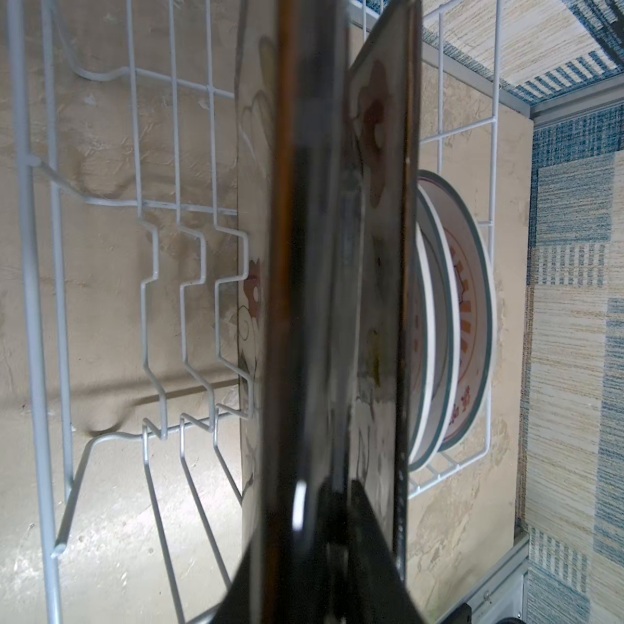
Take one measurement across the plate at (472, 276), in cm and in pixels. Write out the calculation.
True size ≈ 12.5 cm
Edges: (452, 187), (471, 425)
Apparent size = √((471 - 452)² + (425 - 187)²) = 239 px
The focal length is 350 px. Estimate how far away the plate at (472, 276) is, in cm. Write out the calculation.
Depth = focal length × true size / apparent size = 350 × 12.5 / 239 = 18.3 cm
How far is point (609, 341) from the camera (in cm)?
55.9
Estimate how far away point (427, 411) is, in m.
0.165
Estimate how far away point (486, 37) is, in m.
0.425
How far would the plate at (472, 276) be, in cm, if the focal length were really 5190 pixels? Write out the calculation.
Depth = focal length × true size / apparent size = 5190 × 12.5 / 239 = 271.4 cm
